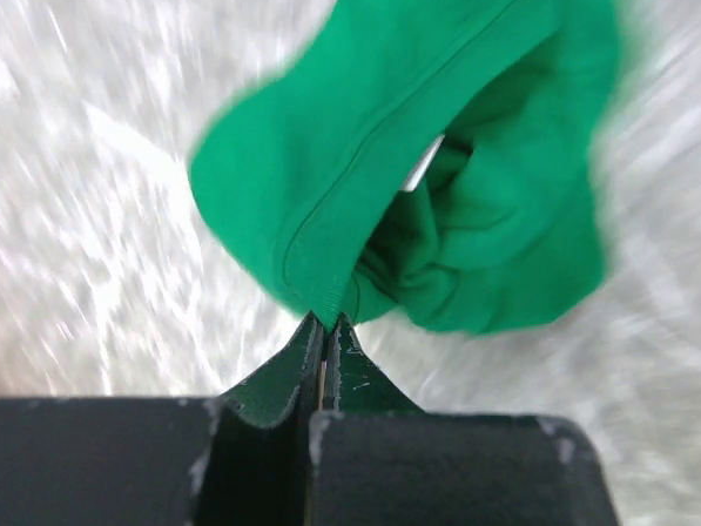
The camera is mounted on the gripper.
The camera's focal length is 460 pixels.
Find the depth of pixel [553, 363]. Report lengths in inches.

11.5 in.

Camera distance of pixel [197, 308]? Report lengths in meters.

0.331 m.

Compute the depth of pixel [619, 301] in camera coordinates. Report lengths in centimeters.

29.2 cm.

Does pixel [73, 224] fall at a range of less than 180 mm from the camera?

No.

